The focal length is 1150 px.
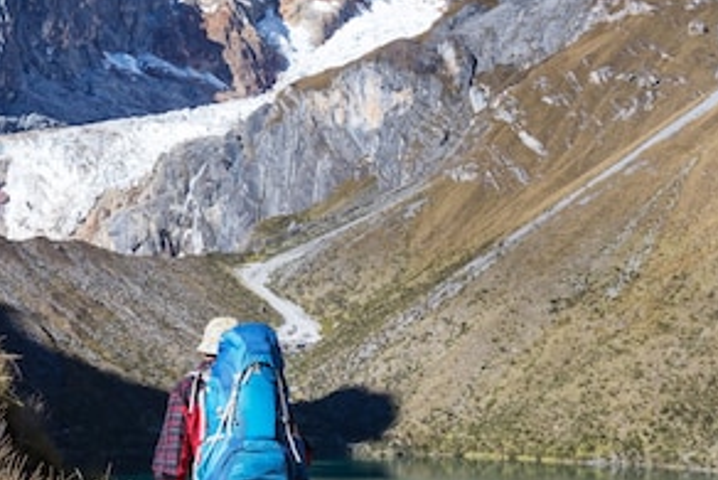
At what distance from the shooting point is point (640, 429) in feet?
255

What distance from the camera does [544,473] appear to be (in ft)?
238

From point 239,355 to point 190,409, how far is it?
27.1 inches

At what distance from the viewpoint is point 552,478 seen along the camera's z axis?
69235 millimetres

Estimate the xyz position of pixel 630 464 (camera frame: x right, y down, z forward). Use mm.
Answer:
(17365, 14382, 74740)

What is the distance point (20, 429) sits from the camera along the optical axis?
10311 mm

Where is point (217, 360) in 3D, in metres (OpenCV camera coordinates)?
(-0.79, 0.67, 6.31)

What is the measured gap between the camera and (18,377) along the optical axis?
11.1 m

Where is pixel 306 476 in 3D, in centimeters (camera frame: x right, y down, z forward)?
(-30, 133, 642)

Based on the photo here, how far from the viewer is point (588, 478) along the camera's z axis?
2716 inches

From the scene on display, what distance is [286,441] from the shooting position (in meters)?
6.18

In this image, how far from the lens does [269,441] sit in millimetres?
6078

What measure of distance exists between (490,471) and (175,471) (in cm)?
7005

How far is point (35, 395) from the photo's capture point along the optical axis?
40.5 feet
